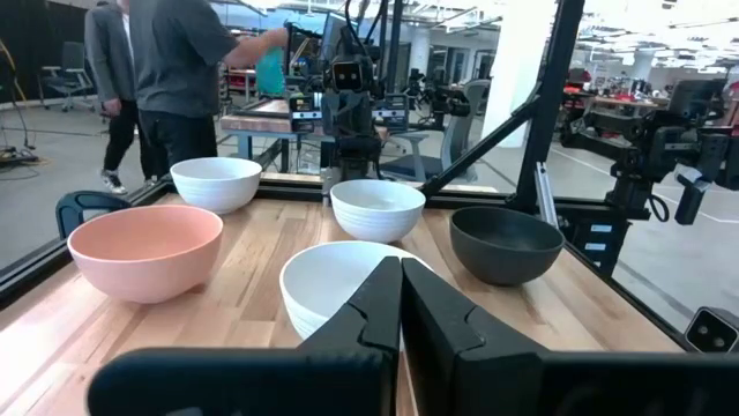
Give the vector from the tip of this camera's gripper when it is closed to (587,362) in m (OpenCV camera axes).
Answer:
(0.011, -0.004, -0.074)

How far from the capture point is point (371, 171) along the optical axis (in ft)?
2.50

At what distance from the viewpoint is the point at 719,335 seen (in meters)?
0.40

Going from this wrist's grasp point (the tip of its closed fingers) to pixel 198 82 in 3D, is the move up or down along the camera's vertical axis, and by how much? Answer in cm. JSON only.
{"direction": "up", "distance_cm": 47.5}

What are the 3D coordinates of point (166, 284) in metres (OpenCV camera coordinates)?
(-0.209, 0.075, 0.379)

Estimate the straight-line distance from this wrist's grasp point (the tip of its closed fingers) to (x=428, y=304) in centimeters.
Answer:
3.3

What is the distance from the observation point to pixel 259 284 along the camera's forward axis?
46.8 cm

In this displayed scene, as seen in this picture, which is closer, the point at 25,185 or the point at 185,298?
the point at 185,298

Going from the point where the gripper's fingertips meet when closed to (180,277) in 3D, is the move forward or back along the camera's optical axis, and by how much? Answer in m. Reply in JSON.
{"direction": "forward", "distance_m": 0.275}

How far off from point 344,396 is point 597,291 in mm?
589

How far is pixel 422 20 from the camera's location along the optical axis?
12.812 ft

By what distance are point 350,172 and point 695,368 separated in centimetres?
72.5

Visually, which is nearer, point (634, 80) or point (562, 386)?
point (562, 386)

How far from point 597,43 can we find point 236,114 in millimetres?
3867

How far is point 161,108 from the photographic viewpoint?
1306mm

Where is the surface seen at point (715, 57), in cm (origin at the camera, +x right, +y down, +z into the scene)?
(327.0, -146.6, 353.0)

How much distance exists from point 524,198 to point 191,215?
25.38 inches

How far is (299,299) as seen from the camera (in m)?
0.38

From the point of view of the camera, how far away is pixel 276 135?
175.4cm

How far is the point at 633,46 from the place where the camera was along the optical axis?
378.8 cm

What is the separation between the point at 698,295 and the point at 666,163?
2016 mm

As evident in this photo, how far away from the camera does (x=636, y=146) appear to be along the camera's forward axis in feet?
2.56

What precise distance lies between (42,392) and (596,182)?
3523 millimetres

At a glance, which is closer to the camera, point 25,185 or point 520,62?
point 25,185

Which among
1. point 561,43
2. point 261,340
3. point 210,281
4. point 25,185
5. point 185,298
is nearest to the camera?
point 261,340

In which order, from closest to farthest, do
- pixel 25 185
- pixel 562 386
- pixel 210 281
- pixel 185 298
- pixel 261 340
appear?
pixel 562 386
pixel 261 340
pixel 185 298
pixel 210 281
pixel 25 185

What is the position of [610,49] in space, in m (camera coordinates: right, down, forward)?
(2.479, -1.686, 3.849)
